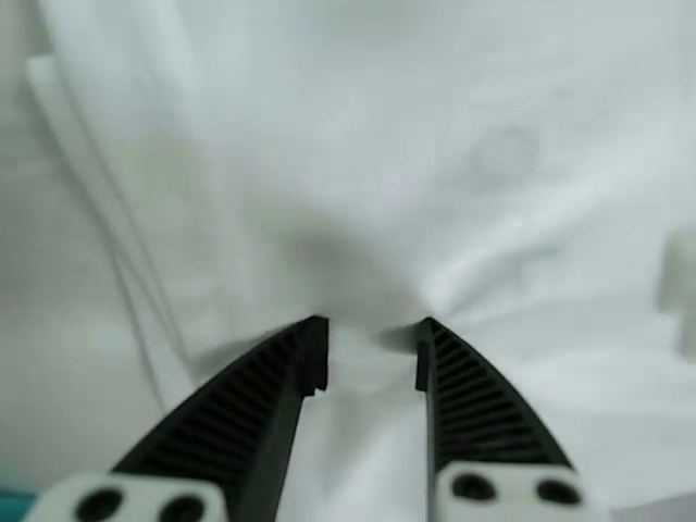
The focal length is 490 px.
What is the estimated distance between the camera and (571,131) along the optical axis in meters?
0.122

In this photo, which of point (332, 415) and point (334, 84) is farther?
point (332, 415)

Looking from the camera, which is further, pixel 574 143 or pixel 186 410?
pixel 574 143

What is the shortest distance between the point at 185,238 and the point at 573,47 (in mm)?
105

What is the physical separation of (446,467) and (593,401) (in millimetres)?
96

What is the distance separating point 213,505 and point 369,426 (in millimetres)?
91

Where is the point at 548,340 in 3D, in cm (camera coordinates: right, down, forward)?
(6.0, 2.3, 14.6)

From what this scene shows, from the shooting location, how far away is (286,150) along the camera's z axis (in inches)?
4.72

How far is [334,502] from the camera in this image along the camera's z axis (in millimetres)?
164

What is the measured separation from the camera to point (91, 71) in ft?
0.357

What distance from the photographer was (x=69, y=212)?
4.80 inches

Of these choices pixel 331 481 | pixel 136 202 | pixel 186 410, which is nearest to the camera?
pixel 186 410

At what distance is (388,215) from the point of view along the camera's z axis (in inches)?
5.05

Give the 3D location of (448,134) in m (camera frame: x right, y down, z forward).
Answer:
(0.025, -0.032, 0.121)

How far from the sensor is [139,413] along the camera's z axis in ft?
0.476

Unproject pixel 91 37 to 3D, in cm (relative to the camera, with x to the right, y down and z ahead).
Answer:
(-5.5, -4.9, 10.6)

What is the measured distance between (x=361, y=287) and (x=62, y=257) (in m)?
0.078

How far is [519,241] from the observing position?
133mm

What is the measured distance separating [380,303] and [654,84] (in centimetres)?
8.7

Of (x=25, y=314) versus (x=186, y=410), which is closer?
(x=186, y=410)

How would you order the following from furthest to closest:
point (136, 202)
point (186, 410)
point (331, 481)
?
point (331, 481), point (136, 202), point (186, 410)

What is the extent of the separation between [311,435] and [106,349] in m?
0.066

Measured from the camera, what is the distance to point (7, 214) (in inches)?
4.75
